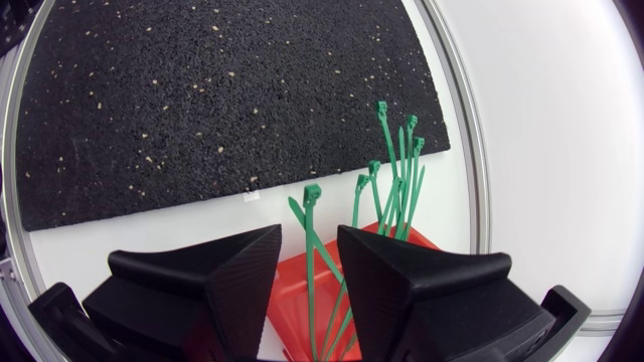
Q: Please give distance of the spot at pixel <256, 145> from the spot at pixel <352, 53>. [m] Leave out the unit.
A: 0.166
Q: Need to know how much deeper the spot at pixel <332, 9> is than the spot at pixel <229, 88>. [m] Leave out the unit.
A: 0.059
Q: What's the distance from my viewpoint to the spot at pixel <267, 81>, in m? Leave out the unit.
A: 0.204
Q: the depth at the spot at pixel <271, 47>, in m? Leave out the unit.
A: 0.208
